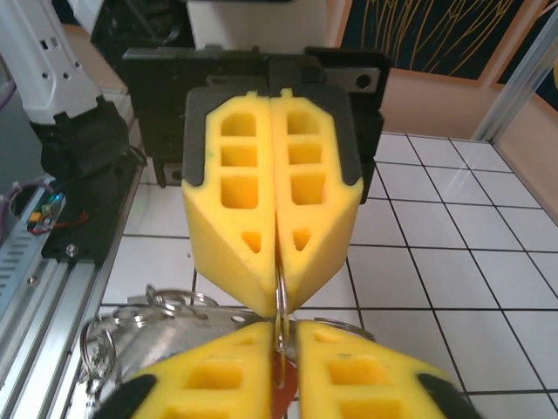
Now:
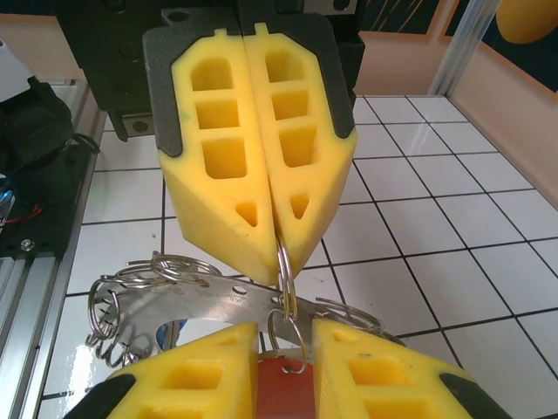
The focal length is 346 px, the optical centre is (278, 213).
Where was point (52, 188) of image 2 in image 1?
[100, 197]
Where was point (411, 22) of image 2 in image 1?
[463, 67]
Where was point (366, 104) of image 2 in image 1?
[408, 143]
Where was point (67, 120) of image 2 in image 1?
[124, 136]
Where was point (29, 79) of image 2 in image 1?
[97, 98]
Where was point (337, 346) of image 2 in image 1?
on the gripper
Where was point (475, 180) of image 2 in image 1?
[515, 236]
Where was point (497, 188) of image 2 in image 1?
[537, 247]
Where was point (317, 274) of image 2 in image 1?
[343, 316]
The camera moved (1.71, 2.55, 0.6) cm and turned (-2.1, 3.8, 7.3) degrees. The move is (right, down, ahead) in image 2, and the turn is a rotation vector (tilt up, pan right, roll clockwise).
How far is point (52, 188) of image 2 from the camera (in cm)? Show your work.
Match in image 1: (100, 197)
Lens distortion: small
Without the rotation = (100, 197) rotated by (2.1, -3.8, -7.3) degrees = (68, 209)
Shift in y = 209 - 188 = 21 px
Pixels from centre = 209 - 213 = -4 px
Depth = (focal length * move down - pixels from centre * move ahead) / shift = (346 * 2.55 - (-4) * 0.6) / 21 = (882.3 - (-2.4)) / 21 = 884.7 / 21 = 42.1 cm
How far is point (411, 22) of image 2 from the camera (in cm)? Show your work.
Match in image 1: (463, 67)
Lens distortion: small
Without the rotation = (463, 67) rotated by (2.1, -3.8, -7.3) degrees = (417, 36)
Shift in y = 36 - 22 = 14 px
Pixels from centre = 36 - 213 = -177 px
Depth = (focal length * move down - pixels from centre * move ahead) / shift = (346 * 2.55 - (-177) * 0.6) / 14 = (882.3 - (-106.2)) / 14 = 988.5 / 14 = 70.6 cm
